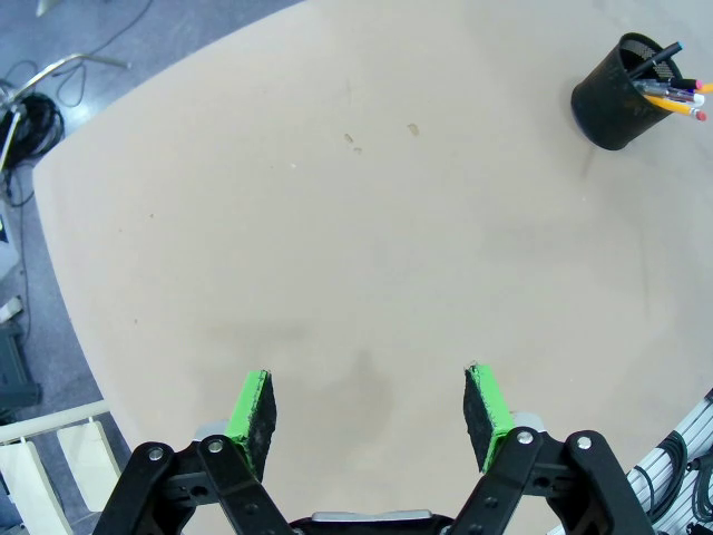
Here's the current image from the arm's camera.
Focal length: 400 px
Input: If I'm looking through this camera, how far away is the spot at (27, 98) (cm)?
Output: That's 119.8 centimetres.
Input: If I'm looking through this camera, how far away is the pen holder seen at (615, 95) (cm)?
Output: That's 27.1 centimetres.
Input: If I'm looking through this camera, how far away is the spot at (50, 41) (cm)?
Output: That's 130.0 centimetres.
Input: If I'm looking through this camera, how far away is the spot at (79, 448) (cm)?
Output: That's 31.4 centimetres.
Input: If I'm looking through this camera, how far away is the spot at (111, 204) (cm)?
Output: That's 33.3 centimetres.
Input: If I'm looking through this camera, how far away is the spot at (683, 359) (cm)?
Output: That's 32.2 centimetres.
